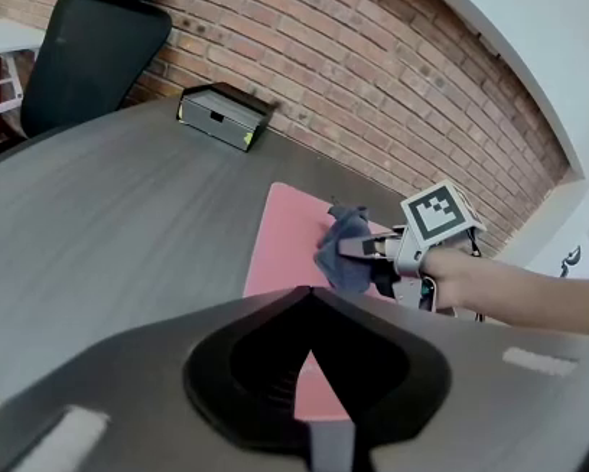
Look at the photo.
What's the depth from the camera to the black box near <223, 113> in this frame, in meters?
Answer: Around 0.433 meters.
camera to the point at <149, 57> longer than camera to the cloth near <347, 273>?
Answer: Yes.
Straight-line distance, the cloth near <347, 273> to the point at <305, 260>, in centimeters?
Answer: Around 6.8 centimeters.
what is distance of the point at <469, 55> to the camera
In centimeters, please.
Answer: Around 43.5 centimeters.
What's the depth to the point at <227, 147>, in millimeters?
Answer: Around 458 millimeters.
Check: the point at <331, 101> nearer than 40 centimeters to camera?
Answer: No.
